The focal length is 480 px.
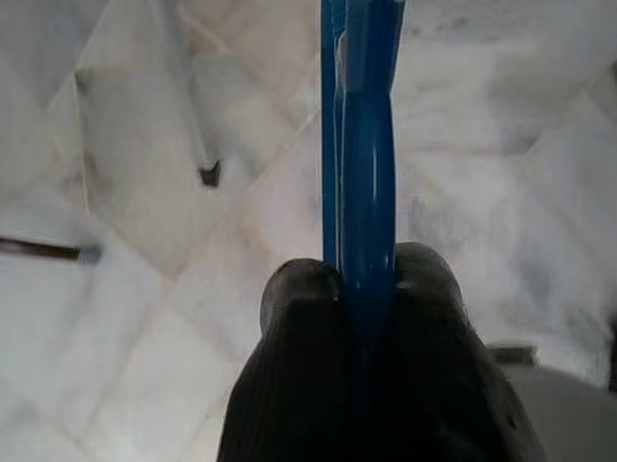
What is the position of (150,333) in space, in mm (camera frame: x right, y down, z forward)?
(-227, 148, 689)

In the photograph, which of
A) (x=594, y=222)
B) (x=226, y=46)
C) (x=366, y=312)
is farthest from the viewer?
(x=226, y=46)

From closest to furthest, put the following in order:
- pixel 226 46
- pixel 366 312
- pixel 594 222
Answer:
pixel 366 312
pixel 594 222
pixel 226 46

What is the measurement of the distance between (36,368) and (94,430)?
0.13 metres

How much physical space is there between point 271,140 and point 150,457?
1.608ft

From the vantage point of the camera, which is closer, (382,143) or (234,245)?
(382,143)

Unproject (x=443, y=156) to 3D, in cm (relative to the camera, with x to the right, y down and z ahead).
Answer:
(17.8, -9.8, 62.4)

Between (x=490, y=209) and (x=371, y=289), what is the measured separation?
0.59 metres

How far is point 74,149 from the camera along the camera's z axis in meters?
0.73

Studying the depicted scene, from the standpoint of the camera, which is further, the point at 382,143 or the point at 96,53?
the point at 96,53

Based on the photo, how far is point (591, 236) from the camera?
591 mm

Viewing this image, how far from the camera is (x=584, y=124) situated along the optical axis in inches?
23.59

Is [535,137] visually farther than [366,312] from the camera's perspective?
Yes

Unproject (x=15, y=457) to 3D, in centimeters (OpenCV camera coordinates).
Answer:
(-44.7, 34.7, 72.6)

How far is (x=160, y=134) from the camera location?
2.272 feet

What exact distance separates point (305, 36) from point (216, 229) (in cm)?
29.2

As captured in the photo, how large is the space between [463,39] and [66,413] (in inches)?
30.64

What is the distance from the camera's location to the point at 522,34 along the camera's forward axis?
61.6 cm

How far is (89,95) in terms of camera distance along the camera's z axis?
726 mm

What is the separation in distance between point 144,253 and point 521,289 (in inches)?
20.45

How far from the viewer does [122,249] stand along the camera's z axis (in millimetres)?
700

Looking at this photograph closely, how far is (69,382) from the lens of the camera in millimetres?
712

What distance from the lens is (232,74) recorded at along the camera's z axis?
0.68 meters
